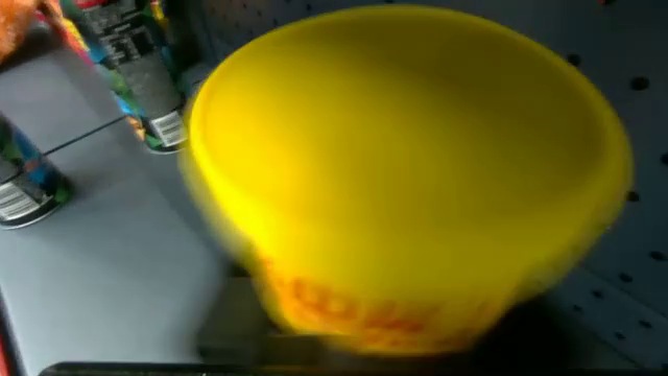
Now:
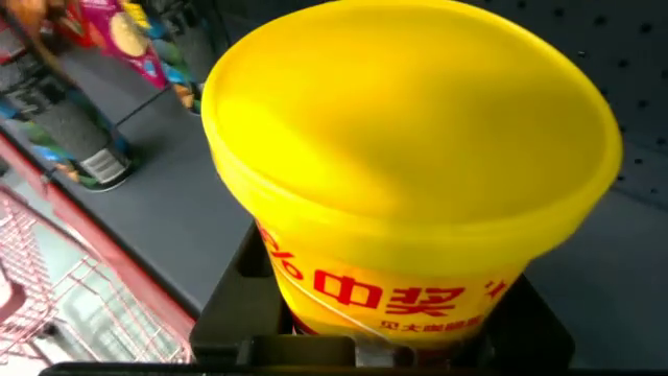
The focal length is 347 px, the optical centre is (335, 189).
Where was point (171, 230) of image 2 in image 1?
[62, 299]
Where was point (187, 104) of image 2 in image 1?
[140, 137]
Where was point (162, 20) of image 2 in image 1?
[101, 43]
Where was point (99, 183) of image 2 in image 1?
[2, 220]
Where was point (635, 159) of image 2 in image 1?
out of view
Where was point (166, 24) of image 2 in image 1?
[106, 49]
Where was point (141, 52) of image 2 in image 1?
hidden
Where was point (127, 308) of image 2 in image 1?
hidden
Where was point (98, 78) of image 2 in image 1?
[72, 86]
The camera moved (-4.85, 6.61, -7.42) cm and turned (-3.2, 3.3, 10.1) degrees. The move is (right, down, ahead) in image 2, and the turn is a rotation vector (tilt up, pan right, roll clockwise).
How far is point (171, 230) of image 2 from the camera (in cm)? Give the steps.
Same point in image 1: (62, 299)
Lens distortion: small
Corrected for the turn = (62, 299) rotated by (3.2, -3.3, -10.1) degrees = (57, 331)
Disparity in x = 57 − 171 = -114 px
Pixels from centre = 57 − 335 = -278 px
Depth = (focal length × move right − pixels from centre × move ahead) / disparity = (347 × (-4.85) − (-278) × (-7.42)) / (-114) = (-1682.95 − 2062.76) / (-114) = -3745.71 / (-114) = 32.9 cm
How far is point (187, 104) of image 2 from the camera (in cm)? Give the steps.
Same point in image 1: (140, 137)
Lens distortion: small
Corrected for the turn = (140, 137) rotated by (3.2, -3.3, -10.1) degrees = (103, 153)
Disparity in x = 103 − 187 = -84 px
Pixels from centre = 103 − 335 = -232 px
Depth = (focal length × move right − pixels from centre × move ahead) / disparity = (347 × (-4.85) − (-232) × (-7.42)) / (-84) = (-1682.95 − 1721.44) / (-84) = -3404.39 / (-84) = 40.5 cm
